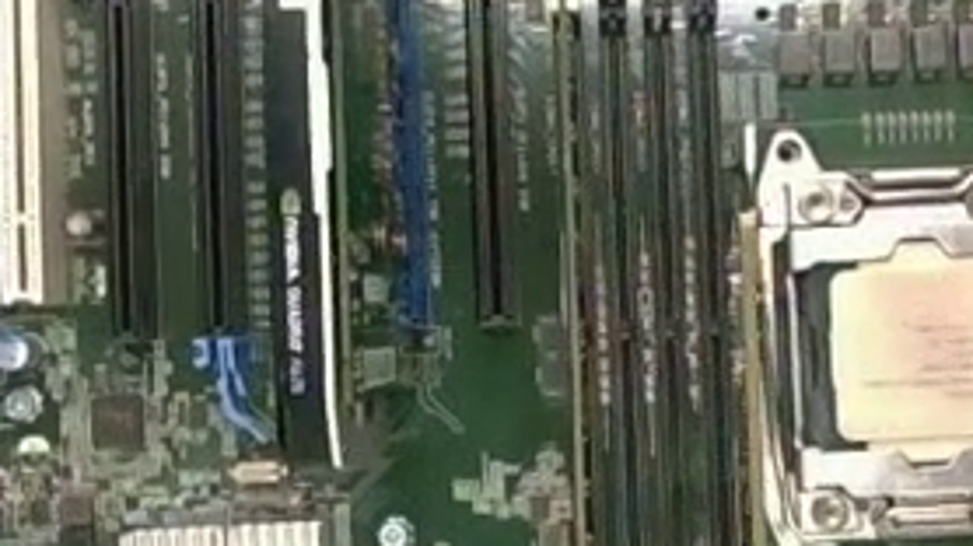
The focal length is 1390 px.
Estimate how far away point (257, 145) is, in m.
0.314
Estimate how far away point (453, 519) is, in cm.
31.4
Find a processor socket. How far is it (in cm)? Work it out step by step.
Position in the image: (932, 411)
Endpoints: (917, 170), (934, 537)
Size in pixels = √((934 − 917)² + (537 − 170)²) = 367 px
Real size ≈ 8.3 cm
Distance from the camera = focal length × real size / size in pixels = 1390 × 8.3 / 367 = 31.4 cm
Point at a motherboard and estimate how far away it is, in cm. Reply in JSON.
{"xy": [610, 239], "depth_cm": 31.6}
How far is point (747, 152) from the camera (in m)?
0.314
